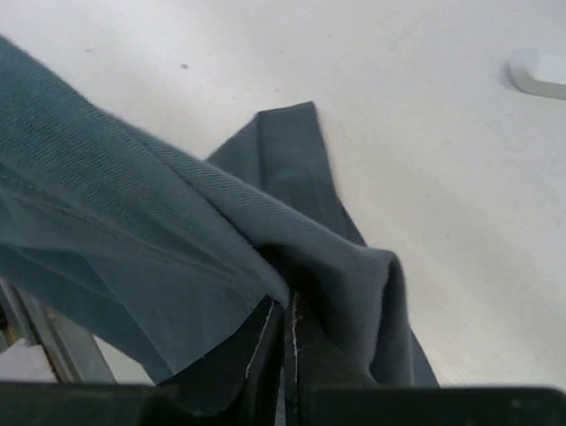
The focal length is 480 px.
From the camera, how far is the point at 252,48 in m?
0.512

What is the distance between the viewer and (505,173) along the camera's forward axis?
0.408 metres

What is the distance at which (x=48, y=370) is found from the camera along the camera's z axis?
0.406m

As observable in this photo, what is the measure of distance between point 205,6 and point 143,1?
0.253 ft

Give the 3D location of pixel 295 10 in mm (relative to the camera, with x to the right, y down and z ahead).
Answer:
(14, -213, 523)

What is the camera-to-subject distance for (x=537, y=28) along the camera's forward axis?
462mm

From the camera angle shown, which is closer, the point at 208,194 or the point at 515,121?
the point at 208,194

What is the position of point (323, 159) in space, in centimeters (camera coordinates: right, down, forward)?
(3.7, -4.7, 43.3)

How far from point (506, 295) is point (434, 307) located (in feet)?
0.188

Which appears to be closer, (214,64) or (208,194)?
(208,194)

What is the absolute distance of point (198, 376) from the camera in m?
0.083

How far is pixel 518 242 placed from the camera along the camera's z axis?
38.1cm

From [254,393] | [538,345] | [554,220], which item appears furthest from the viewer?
[554,220]

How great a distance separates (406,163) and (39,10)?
18.45 inches

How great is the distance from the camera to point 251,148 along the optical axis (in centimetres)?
44.7

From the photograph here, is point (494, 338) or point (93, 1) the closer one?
point (494, 338)

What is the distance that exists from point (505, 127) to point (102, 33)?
44.0 cm

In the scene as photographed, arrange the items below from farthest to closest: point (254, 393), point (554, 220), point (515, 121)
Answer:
point (515, 121) > point (554, 220) > point (254, 393)

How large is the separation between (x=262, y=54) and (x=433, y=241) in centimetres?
26.2

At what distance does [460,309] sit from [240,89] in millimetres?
297

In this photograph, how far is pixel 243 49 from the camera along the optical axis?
51.3cm

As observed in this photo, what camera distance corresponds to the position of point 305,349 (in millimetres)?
97

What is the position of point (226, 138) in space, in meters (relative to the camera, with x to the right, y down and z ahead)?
(-0.054, -0.070, 0.472)
